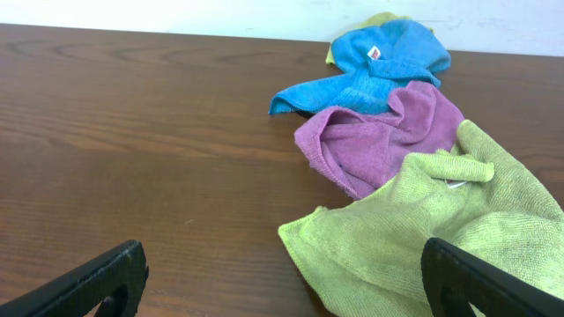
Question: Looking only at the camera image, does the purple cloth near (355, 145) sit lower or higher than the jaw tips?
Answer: The purple cloth near (355, 145) is higher in the camera image.

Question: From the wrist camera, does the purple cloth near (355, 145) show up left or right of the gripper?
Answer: Easy: right.

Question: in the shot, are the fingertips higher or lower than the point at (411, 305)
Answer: In the shot, the fingertips appear higher than the point at (411, 305).

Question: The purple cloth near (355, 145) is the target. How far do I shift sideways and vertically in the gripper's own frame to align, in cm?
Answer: The gripper should go 7.6 centimeters right and 3.9 centimeters down.

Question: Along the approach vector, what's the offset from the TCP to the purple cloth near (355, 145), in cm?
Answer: Close to 19.8 centimeters.

